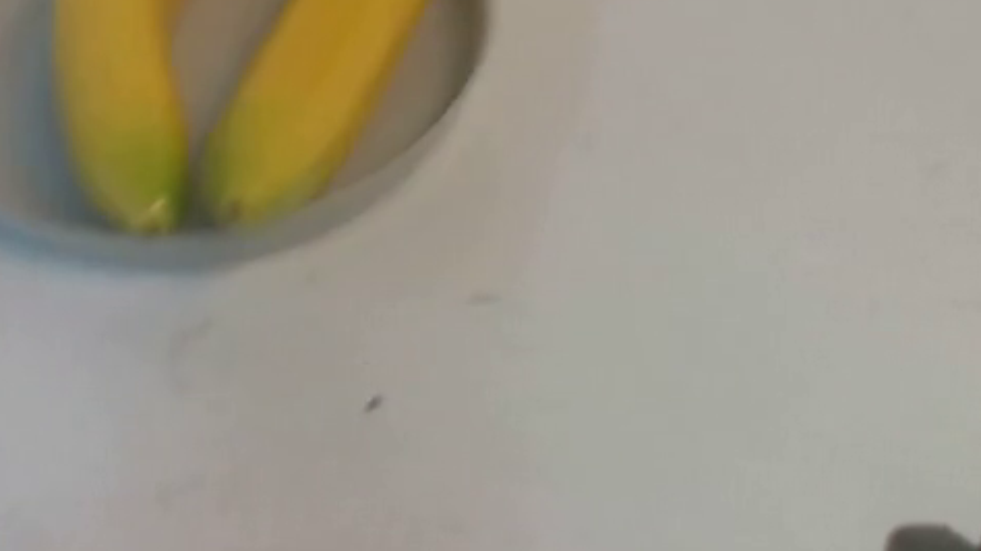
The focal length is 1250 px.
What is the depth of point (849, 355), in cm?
34.7
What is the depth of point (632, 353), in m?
0.35
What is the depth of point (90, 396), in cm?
33.9
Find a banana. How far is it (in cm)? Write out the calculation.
Pixel: (307, 94)
Opposite edges: (286, 9), (391, 67)
Size in the image = √((391 − 286)² + (67 − 9)²) = 120 px
True size ≈ 3.6 cm
Depth = focal length × true size ÷ size in the image = 1250 × 3.6 ÷ 120 = 37.5 cm
